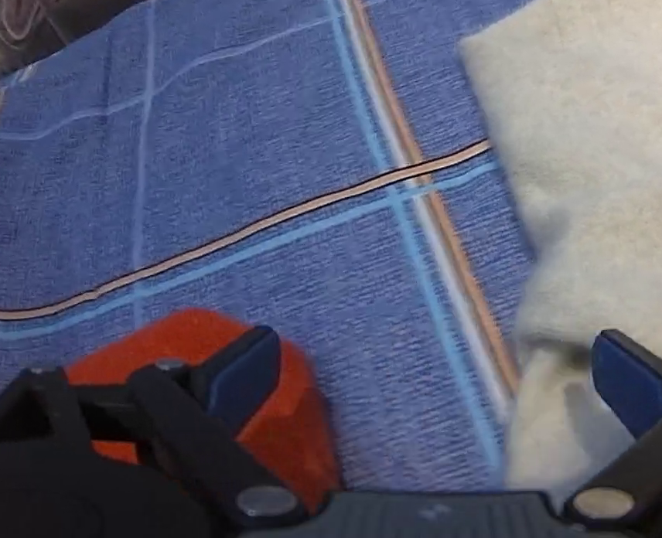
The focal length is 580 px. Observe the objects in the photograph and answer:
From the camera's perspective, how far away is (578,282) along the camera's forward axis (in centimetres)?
18.6

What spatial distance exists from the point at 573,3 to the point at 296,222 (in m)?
0.21

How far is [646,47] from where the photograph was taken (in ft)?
0.89

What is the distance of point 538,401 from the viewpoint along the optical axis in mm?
187

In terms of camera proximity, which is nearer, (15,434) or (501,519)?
(501,519)

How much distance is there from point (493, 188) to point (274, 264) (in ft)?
0.37

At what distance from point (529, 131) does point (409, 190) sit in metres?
0.07

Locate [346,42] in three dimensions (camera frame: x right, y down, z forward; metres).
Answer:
(0.007, -0.144, 0.348)

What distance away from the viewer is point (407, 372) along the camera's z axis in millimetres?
230

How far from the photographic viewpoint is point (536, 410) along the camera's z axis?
0.19 metres

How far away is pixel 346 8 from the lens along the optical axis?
366mm

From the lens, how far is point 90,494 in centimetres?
6.2

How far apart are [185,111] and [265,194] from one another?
105 mm

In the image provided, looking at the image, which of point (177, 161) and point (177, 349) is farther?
point (177, 161)

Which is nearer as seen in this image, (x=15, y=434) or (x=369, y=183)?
(x=15, y=434)

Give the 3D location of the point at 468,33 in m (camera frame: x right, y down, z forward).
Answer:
(0.081, -0.143, 0.322)

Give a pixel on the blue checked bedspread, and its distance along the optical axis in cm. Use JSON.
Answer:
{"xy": [195, 162], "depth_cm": 33.7}

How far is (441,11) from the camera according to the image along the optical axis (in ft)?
1.11

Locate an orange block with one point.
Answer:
(272, 410)
